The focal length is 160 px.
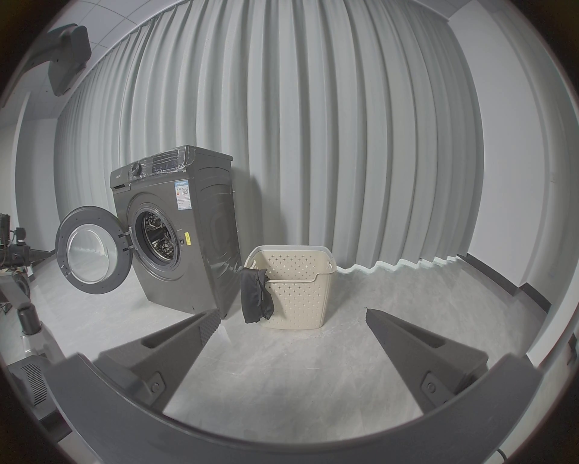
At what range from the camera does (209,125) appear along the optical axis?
89.1 centimetres

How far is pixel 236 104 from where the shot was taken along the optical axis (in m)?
0.84

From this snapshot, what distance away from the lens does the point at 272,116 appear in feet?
2.91

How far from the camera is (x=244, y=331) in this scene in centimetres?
69.5

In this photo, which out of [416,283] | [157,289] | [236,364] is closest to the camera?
[236,364]

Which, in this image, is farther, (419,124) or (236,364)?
(419,124)

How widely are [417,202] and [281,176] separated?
105.8cm

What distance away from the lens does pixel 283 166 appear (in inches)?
40.06

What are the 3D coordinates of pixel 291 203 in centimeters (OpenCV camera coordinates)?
(0.8, -19.8, 107.7)

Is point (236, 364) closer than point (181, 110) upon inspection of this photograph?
Yes

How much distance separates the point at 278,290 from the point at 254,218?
2.147 feet

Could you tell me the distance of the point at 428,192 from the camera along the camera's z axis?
3.093 feet

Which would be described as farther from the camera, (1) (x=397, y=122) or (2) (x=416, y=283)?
(2) (x=416, y=283)

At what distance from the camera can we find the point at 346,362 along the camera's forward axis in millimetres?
522

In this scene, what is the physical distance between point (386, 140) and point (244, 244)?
1262 mm

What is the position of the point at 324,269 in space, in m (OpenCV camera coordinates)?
(0.175, 0.196, 0.790)

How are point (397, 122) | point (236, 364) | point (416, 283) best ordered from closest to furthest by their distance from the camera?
point (236, 364)
point (397, 122)
point (416, 283)

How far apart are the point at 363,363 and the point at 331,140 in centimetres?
121.2

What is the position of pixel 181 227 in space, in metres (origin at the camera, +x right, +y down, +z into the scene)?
(-0.451, -0.016, 0.570)

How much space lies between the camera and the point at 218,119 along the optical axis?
916 mm

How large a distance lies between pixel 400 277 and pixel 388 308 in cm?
40.2

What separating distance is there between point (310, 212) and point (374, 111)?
2.796ft

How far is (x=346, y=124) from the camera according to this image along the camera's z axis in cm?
87.6
